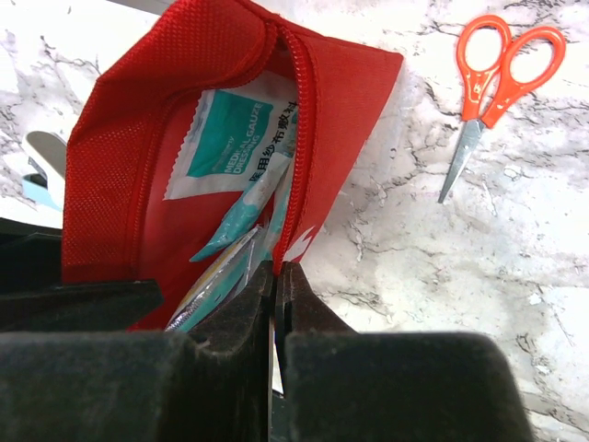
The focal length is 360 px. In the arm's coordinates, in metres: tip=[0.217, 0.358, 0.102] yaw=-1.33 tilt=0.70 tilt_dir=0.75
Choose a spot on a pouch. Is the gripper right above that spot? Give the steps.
Pouch: at (125, 232)
Where the gripper would land: (335, 215)
Error right in the image ≈ -0.050 m
Error up in the image ≈ 0.018 m, ignoring height (the point only appears below the landing spot because of the viewpoint)
Image right, in the arm's axes = (cos(yaw), sin(yaw)) = (cos(-1.33), sin(-1.33)) = (0.238, -0.971)
Image up, in the arm's axes = (-sin(yaw), cos(yaw)) = (0.971, 0.238)
Move = error right × image right + error up × image up = -0.050 × (0.238, -0.971) + 0.018 × (0.971, 0.238) = (0.006, 0.053) m
Target = tip + move = (0.217, 0.358) + (0.006, 0.053) = (0.223, 0.411) m
Distance to move = √(0.006² + 0.053²) = 0.053 m
Lined up (within 0.02 m)? 0.053 ≥ 0.02, so no
